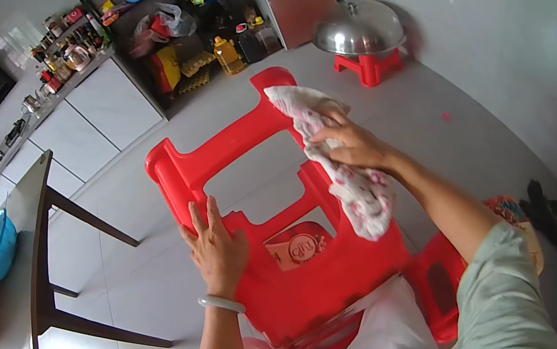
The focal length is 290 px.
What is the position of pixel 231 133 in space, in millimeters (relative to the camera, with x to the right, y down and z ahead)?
(-82, -74, 500)

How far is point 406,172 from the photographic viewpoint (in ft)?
1.20

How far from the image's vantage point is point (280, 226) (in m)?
0.77

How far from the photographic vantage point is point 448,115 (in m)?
1.50

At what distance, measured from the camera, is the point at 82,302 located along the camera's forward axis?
4.524 feet

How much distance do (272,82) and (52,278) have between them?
7.196 feet

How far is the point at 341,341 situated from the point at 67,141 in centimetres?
303.5

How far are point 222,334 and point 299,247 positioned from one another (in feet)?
1.33

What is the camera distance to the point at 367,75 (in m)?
1.65

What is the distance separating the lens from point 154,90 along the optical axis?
2.03 metres

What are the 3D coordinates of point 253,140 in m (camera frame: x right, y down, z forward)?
(-0.042, -0.060, 0.492)

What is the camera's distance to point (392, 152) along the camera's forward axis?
38.1cm

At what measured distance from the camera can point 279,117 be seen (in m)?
0.49

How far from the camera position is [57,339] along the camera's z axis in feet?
4.39

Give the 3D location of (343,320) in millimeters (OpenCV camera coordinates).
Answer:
(133, 281, 500)
